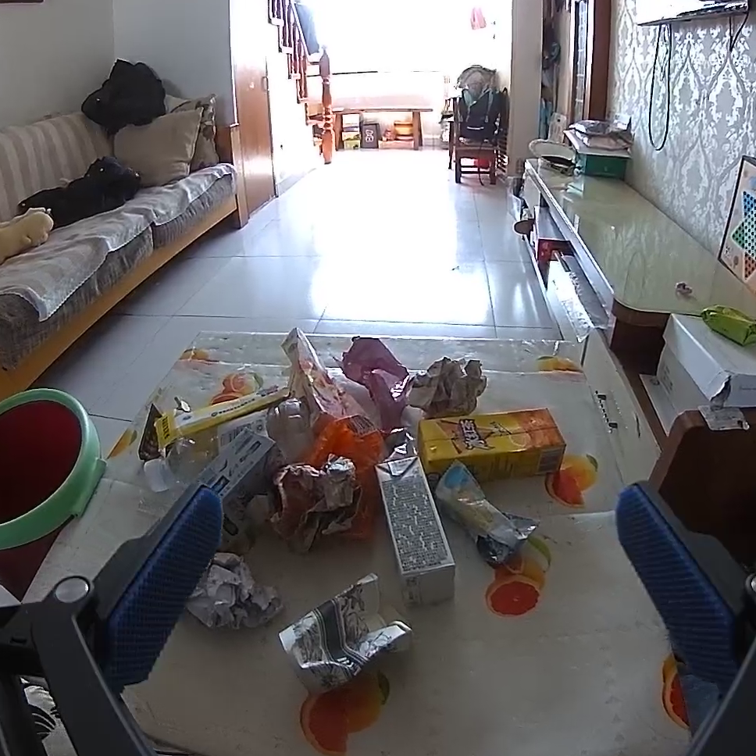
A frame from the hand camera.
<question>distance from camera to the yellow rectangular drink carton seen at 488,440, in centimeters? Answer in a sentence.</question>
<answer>From the lens, the yellow rectangular drink carton seen at 488,440 is about 42.6 centimeters away.</answer>
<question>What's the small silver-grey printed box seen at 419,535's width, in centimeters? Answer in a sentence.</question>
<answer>A gripper closing on the small silver-grey printed box seen at 419,535 needs an opening of about 3.7 centimeters.</answer>
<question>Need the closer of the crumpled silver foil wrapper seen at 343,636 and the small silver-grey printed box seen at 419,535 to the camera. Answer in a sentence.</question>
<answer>Between the crumpled silver foil wrapper seen at 343,636 and the small silver-grey printed box seen at 419,535, the one closer to the camera is the crumpled silver foil wrapper.</answer>
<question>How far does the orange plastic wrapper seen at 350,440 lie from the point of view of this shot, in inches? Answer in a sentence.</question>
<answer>The depth of the orange plastic wrapper seen at 350,440 is 15.4 inches.</answer>
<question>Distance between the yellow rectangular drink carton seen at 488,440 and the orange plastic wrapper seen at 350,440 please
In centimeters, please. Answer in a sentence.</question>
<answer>Taking depth into account, the yellow rectangular drink carton seen at 488,440 and the orange plastic wrapper seen at 350,440 are 12.5 centimeters apart.</answer>
